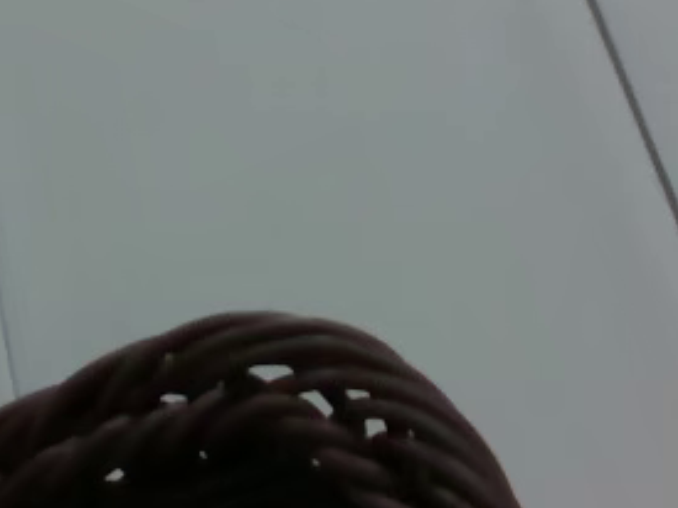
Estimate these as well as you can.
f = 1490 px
**Estimate the camera's range to the spot at pixel (484,260). Use centimetres.**
59.5

**Which object has the greater depth, the spot at pixel (518,67) or the spot at pixel (171,102)?**
spot at pixel (171,102)

**how far away is the spot at pixel (40,107) from the camera in this shot
Use centimetres.**
79.6

**Depth reading at the spot at pixel (168,97) (centimetres)?**
73.1

**Checking: how far is the spot at pixel (506,25) from my camera right now (centimetres)?**
60.8

**Give the depth of the spot at pixel (178,240) relative to the camera. Use centimetres.**
70.8

**If you stretched a string from the spot at pixel (178,240) straight to the spot at pixel (40,107), how long would it be (centimetres)?**
14.3

